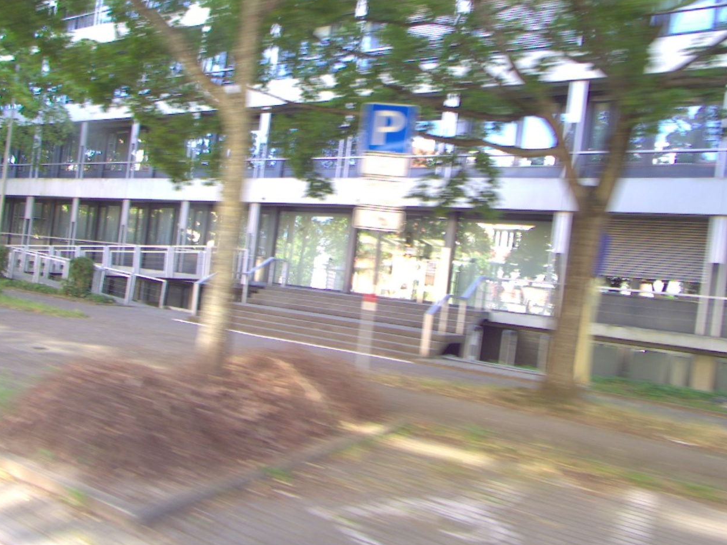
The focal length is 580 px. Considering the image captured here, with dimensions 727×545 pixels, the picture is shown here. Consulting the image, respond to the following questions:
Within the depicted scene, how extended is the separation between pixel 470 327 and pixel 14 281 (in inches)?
700

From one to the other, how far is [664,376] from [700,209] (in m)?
4.35

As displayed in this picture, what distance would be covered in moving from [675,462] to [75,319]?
13045 millimetres

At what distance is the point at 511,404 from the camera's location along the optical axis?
8.10 metres

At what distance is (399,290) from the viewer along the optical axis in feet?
82.6

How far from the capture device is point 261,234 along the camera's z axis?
2340 cm

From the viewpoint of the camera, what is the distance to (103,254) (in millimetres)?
28296

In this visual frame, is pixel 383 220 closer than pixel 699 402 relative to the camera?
Yes

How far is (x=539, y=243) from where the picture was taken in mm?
18320

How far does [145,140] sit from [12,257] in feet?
56.8

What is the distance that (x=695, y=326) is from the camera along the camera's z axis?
619 inches

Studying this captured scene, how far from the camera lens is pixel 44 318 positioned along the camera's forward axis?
43.6 feet

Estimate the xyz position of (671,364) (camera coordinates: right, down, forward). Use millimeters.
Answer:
(8298, 2417, 15842)

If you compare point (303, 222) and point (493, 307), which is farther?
point (303, 222)

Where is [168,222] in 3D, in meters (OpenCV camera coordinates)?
(-8.81, -2.17, 26.07)

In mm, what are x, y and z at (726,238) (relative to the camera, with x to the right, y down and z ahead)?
(8856, -777, 14565)

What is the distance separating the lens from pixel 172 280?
22.5 meters

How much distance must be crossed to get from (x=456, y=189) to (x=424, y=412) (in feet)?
16.3

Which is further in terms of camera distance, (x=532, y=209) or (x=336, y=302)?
(x=336, y=302)

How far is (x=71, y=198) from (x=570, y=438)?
89.3ft

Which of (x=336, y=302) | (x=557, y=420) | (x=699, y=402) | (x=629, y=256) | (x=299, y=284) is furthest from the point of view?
(x=299, y=284)

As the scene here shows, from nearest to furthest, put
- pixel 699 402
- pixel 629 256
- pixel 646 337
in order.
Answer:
pixel 699 402 → pixel 646 337 → pixel 629 256

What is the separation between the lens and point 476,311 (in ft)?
53.9
